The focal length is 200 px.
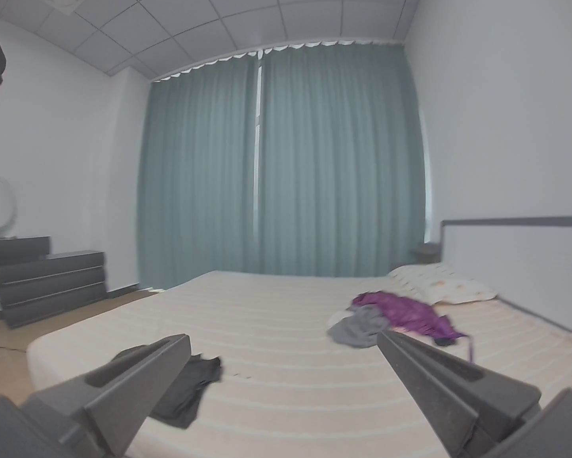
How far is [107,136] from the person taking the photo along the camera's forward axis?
182.0 cm

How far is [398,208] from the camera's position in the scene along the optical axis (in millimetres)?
1799

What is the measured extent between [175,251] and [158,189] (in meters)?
0.794

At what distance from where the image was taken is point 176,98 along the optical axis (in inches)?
85.69

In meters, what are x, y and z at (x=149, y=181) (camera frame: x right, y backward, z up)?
(-1.707, -2.236, 0.609)

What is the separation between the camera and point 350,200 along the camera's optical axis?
1.863 m

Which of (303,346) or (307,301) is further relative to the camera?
(307,301)

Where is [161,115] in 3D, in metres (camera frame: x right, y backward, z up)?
(-1.607, -2.213, 1.488)

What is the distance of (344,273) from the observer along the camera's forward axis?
1.887 meters

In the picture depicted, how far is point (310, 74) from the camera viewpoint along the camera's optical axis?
6.173ft

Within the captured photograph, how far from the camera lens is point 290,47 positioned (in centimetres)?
191.3

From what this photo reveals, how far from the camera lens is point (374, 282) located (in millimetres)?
1408

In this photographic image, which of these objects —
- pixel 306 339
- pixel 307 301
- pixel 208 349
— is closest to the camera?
pixel 208 349

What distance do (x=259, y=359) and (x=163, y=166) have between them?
2457 millimetres

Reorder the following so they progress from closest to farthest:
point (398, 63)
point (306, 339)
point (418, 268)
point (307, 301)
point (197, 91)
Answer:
point (306, 339)
point (307, 301)
point (418, 268)
point (398, 63)
point (197, 91)

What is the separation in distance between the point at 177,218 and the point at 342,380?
2277mm

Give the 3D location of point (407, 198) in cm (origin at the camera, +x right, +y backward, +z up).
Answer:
(115.3, -177.7, 29.4)

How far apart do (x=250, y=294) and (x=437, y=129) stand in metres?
1.998

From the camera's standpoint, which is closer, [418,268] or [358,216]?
[418,268]

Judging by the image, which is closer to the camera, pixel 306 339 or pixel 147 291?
pixel 306 339

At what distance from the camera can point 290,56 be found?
6.283 feet

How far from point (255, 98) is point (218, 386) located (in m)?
2.393

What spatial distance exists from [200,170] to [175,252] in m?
0.985
